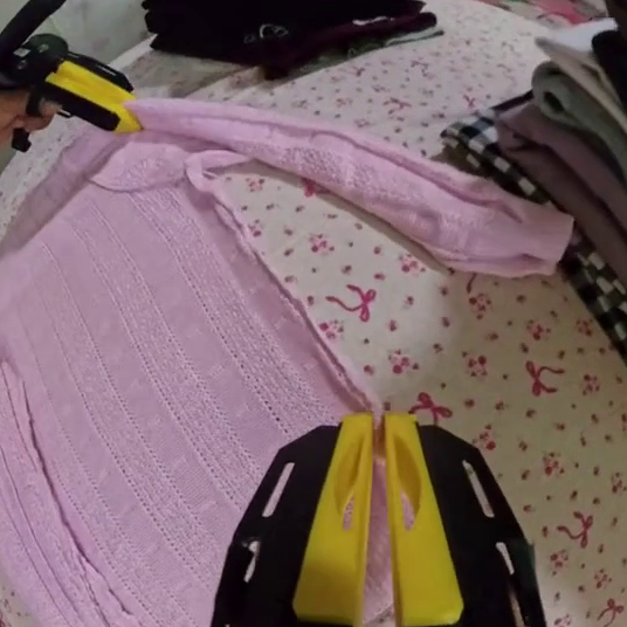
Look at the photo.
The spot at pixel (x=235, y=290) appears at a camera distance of 26.7 centimeters.
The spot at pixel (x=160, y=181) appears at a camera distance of 33.8 centimeters.
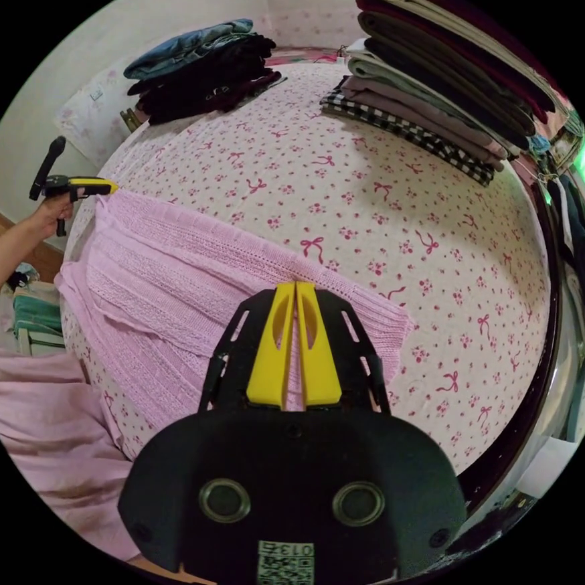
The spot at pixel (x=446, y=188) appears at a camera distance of 21.9 centimeters.
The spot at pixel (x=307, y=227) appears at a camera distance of 21.8 centimeters.
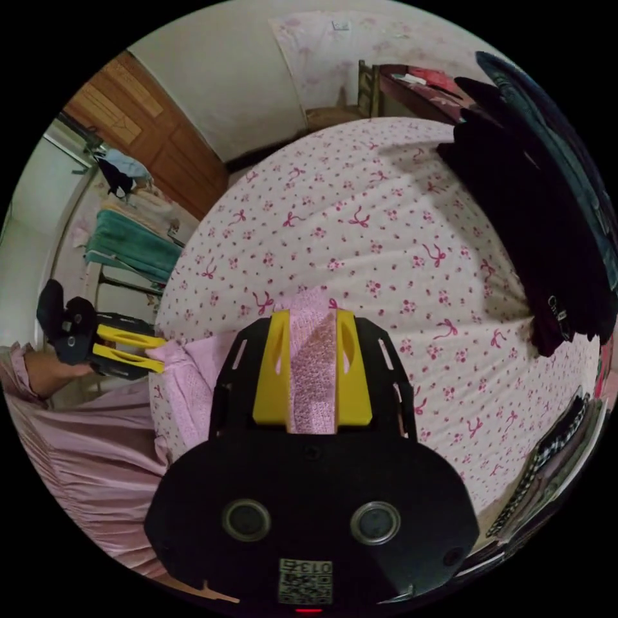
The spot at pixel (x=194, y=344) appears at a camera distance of 23.9 centimeters.
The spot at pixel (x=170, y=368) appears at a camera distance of 24.4 centimeters.
